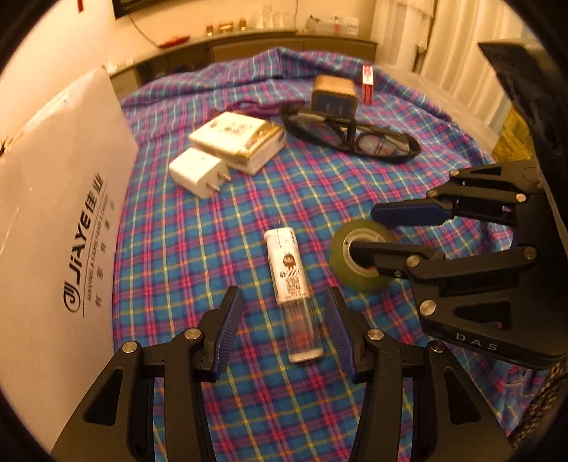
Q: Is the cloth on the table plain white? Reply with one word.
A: No
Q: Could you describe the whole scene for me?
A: A table covered with a blue and pink plaid cloth holds a scatter of small items, including a white plug adapter, a pair of dark-framed glasses and a small slim object with a clear end. Black gripper fingers reach in from the bottom, and another black gripper at the right is next to a round green roll. A large white box with printed lettering stands on the left, with a counter and pale curtains in the background.
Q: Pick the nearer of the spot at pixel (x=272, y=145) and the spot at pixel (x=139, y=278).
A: spot at pixel (x=139, y=278)
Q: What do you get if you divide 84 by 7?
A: It's 12.
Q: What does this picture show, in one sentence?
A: It shows black robotic grippers over a plaid-covered table strewn with small everyday objects, beside a large white box.
